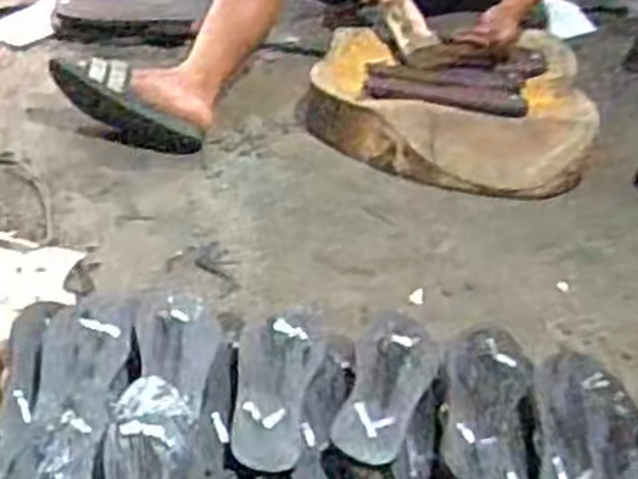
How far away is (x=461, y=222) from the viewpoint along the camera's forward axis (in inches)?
55.03

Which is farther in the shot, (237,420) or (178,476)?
(237,420)

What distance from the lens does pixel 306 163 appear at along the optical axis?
4.893 feet

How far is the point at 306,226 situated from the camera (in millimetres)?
1343

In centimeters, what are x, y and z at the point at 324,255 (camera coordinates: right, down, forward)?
(0.6, 2.2, 128.5)

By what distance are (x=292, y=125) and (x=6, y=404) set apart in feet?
2.49

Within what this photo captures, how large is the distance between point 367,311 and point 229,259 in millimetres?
204

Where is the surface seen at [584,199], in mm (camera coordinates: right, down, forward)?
(394, -59, 1447)

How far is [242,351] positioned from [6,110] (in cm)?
74.3

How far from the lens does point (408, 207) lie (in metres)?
1.40

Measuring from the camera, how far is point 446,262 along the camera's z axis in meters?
1.33

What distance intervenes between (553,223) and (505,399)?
1.415ft

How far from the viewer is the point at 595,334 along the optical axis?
1.21m

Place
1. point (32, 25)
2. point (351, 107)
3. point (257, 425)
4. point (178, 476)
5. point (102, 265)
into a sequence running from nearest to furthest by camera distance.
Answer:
point (178, 476), point (257, 425), point (102, 265), point (351, 107), point (32, 25)

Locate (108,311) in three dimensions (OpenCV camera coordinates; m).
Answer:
(-0.237, 0.081, 1.045)

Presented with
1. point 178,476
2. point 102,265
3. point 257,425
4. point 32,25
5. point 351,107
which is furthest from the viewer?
point 32,25

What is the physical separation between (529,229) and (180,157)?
1.781 feet

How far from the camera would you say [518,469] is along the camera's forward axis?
99.0cm

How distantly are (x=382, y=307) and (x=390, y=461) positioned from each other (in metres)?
0.31

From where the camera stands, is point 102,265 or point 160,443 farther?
point 102,265

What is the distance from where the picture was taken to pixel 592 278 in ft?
4.29

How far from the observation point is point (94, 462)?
33.15 inches

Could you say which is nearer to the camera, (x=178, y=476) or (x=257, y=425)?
(x=178, y=476)
